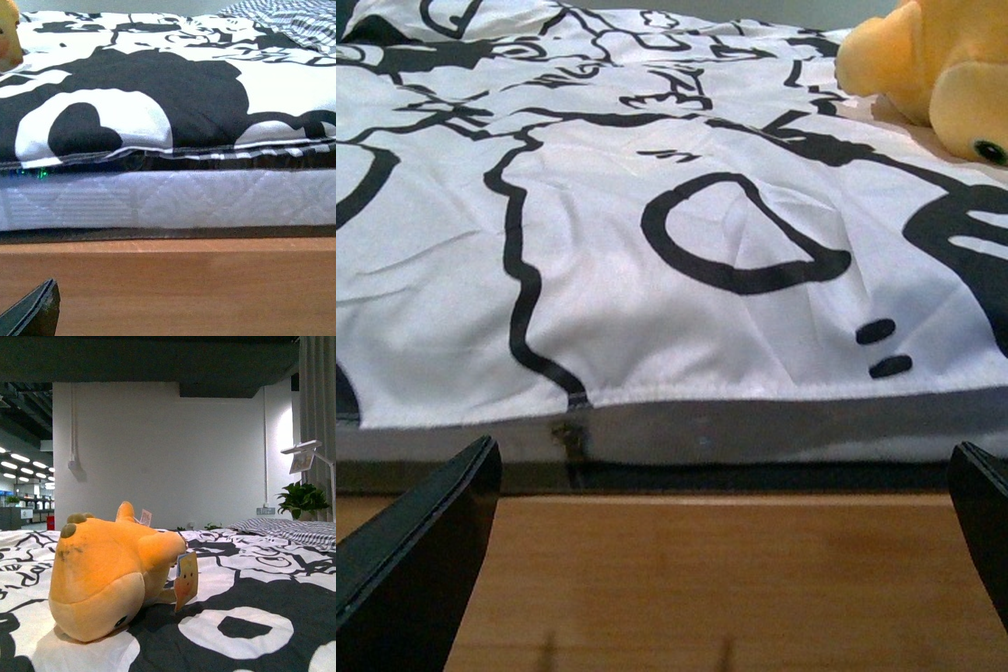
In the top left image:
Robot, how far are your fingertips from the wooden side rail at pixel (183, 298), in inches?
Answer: 8.7
